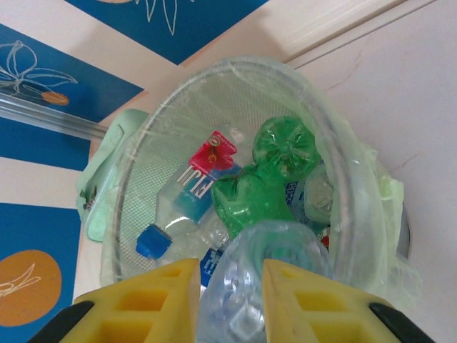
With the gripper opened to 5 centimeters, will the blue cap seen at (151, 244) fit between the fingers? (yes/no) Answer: Yes
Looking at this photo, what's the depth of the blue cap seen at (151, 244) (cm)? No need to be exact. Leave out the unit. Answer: 30
